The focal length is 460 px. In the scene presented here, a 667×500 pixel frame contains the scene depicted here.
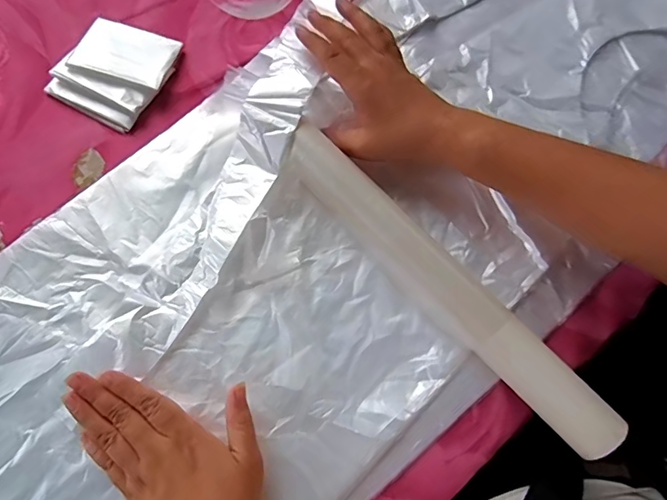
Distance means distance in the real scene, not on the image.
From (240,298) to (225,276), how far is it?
2.1 cm

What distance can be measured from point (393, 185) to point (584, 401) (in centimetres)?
21.2

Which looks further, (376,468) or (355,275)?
(355,275)

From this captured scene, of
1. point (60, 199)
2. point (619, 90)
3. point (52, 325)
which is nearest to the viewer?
point (52, 325)

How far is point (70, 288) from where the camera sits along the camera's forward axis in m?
0.340

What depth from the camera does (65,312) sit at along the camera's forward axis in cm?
33.4

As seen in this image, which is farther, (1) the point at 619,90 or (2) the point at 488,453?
(1) the point at 619,90

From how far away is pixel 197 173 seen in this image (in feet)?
1.245

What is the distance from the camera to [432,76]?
42.5 cm

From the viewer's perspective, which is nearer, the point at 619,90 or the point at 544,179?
the point at 544,179

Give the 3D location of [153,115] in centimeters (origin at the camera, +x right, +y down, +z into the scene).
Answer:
(-16.3, -12.2, 40.0)

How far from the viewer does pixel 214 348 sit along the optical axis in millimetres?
339

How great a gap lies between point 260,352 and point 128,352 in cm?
9.8

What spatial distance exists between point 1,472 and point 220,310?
18.3 centimetres

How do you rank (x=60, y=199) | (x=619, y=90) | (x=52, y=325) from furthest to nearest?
(x=619, y=90), (x=60, y=199), (x=52, y=325)

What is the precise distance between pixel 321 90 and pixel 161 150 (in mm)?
152

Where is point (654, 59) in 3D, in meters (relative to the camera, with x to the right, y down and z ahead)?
(0.306, -0.183, 0.463)

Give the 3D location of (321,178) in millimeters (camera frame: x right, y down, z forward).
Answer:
(-10, -57, 367)

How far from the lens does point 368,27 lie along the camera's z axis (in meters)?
0.372

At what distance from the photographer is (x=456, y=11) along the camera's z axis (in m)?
0.461

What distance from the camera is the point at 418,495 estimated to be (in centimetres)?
33.5

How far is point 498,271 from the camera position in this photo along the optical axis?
37.8 centimetres

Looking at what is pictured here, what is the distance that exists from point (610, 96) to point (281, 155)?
32.0 cm
